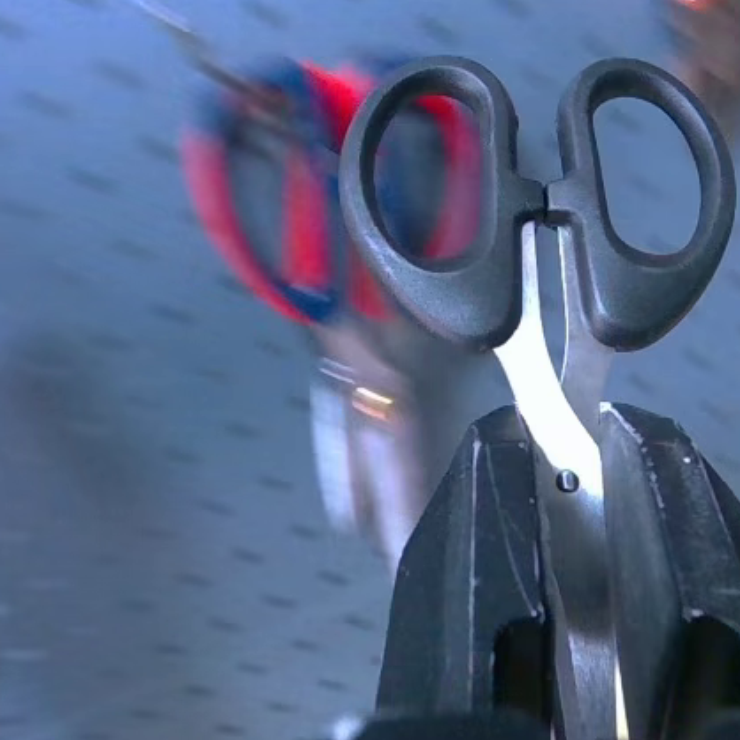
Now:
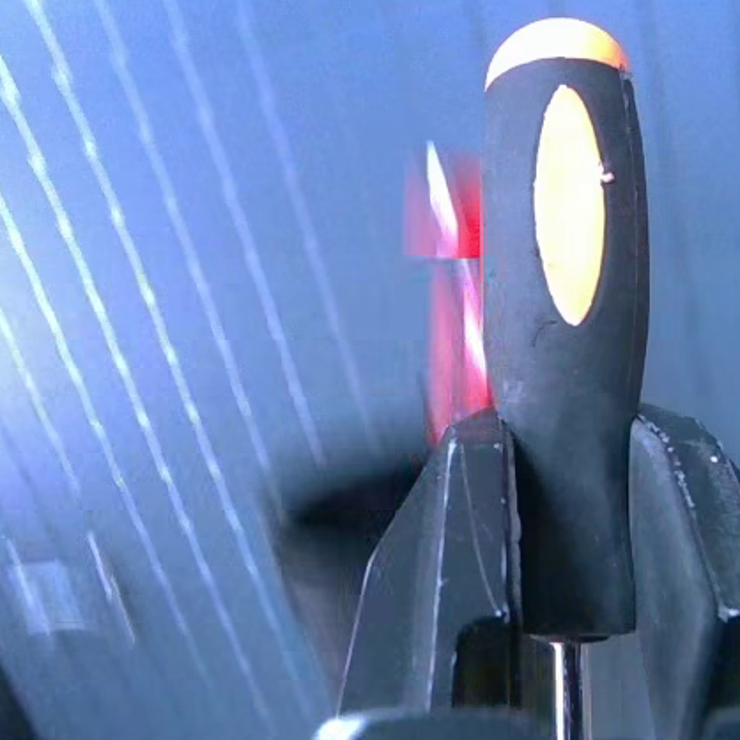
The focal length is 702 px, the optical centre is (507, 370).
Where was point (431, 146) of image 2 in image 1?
out of view
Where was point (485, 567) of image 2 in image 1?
on the gripper
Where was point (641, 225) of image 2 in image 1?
moved
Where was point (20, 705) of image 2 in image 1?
out of view
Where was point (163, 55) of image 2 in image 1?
out of view
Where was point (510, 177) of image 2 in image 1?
moved
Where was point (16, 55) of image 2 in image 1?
out of view
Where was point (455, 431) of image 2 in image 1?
on the gripper
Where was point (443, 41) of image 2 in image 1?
out of view
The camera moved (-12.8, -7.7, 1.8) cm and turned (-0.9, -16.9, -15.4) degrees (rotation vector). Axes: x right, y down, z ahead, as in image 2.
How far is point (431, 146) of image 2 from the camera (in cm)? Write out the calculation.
Same point in image 1: out of view, so can't triangulate
Depth by eye: about 24.5 cm
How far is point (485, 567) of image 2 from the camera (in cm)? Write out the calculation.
Same point in image 1: it moves with the camera, so can't triangulate
Depth by eye: about 6.6 cm
